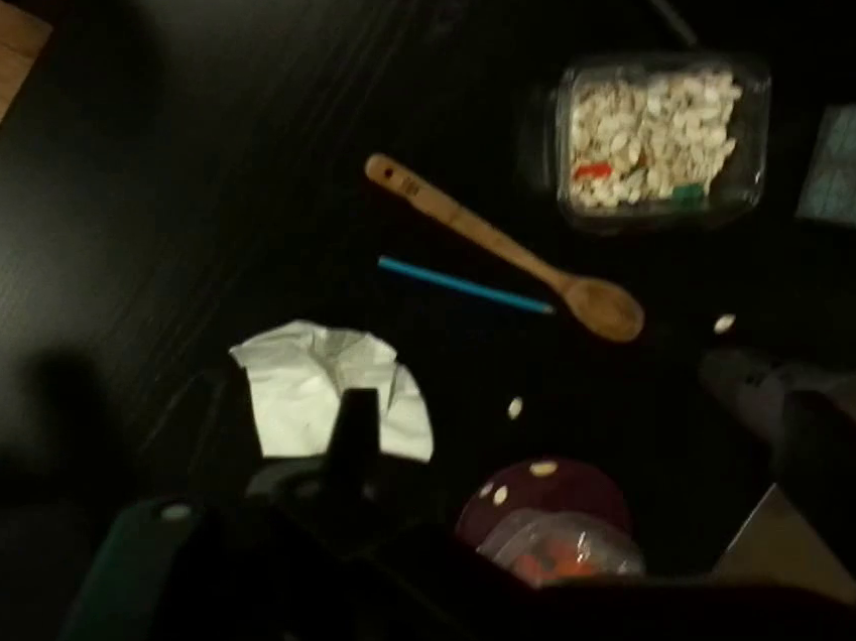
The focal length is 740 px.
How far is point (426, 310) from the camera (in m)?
0.67
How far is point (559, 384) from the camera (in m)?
0.71
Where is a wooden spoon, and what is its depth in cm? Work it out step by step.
Pixel: (490, 240)
Endpoints: (365, 174), (641, 329)
Size in pixels = √((641 - 365)² + (329 - 174)²) = 317 px
Real size ≈ 30.1 cm
Depth = focal length · real size / size in pixels = 740 · 30.1 / 317 = 70.3 cm
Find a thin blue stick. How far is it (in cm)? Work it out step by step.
Pixel: (466, 284)
Endpoints: (378, 261), (553, 311)
Size in pixels = √((553 - 378)² + (311 - 261)²) = 182 px
Real size ≈ 17.1 cm
Depth = focal length · real size / size in pixels = 740 · 17.1 / 182 = 69.5 cm
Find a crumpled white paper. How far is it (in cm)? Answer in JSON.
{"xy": [292, 398], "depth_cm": 66.1}
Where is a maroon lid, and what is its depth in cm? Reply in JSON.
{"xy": [576, 492], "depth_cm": 73.0}
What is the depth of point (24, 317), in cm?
60.8
